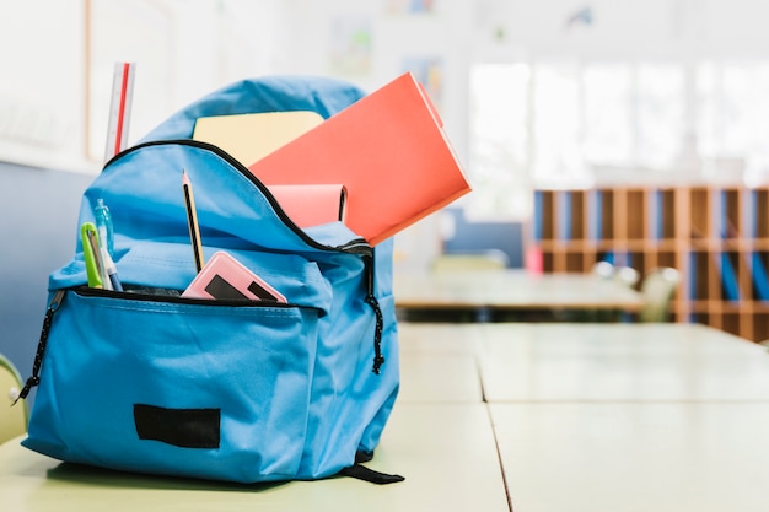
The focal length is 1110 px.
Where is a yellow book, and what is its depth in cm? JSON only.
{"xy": [254, 131], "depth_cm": 125.2}
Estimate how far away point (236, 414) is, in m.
1.038
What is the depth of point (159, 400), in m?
1.035
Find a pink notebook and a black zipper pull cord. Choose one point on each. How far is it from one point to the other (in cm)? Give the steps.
Pink notebook: pixel (312, 203), depth: about 114.2 cm
Black zipper pull cord: pixel (377, 314), depth: about 115.4 cm
Difference in the image plane: about 13.3 cm
Depth difference = 115.4 - 114.2 = 1.2 cm
Total distance = sqrt(difference in the image plane^2 + depth difference^2) = sqrt(13.3^2 + 1.2^2) = 13.4 cm
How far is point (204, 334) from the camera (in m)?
1.039
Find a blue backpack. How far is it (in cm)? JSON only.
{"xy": [218, 349], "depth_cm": 103.8}
